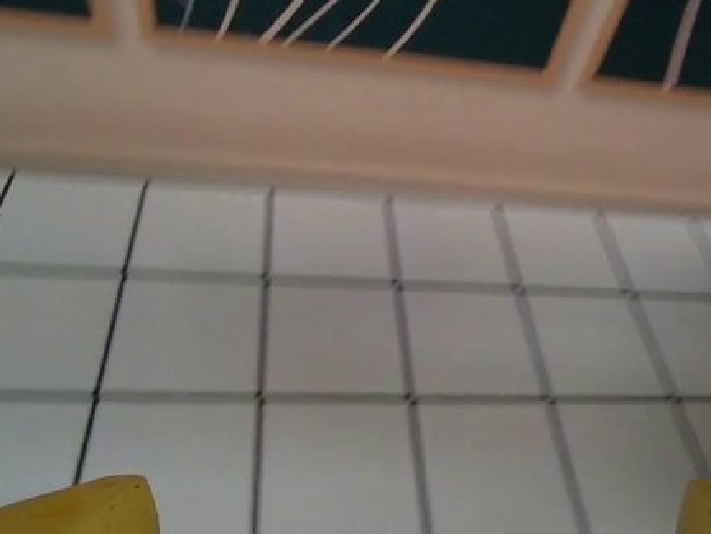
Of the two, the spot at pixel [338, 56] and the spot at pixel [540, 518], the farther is the spot at pixel [338, 56].
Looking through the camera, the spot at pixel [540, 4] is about 48.5 centimeters away.
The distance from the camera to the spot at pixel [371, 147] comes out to 57.7 centimeters.
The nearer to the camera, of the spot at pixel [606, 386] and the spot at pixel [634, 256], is the spot at pixel [606, 386].
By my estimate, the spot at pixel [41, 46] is 49.8 centimeters from the camera.
